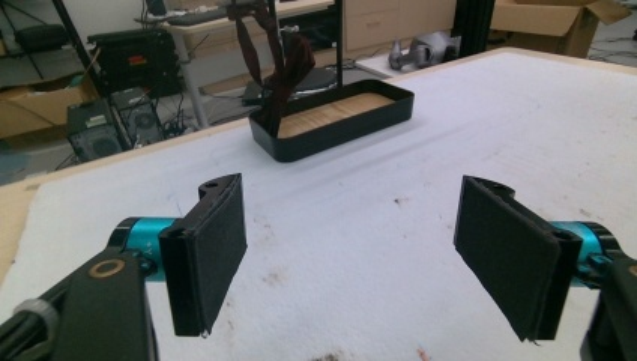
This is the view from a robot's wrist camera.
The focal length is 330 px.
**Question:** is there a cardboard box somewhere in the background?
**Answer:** yes, there is

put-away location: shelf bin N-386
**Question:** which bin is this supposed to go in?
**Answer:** it should go in shelf bin N-386.

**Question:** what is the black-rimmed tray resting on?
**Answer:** it's sitting on the white-topped table.

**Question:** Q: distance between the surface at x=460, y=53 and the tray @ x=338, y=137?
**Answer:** about 134.6 centimeters

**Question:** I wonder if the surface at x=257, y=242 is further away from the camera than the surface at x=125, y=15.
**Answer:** no

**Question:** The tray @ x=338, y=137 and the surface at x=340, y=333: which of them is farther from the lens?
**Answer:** the tray @ x=338, y=137

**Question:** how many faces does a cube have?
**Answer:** six faces

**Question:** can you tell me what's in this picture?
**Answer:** it's a view past two black gripper fingers over a white work surface, with a cluttered room in the background.

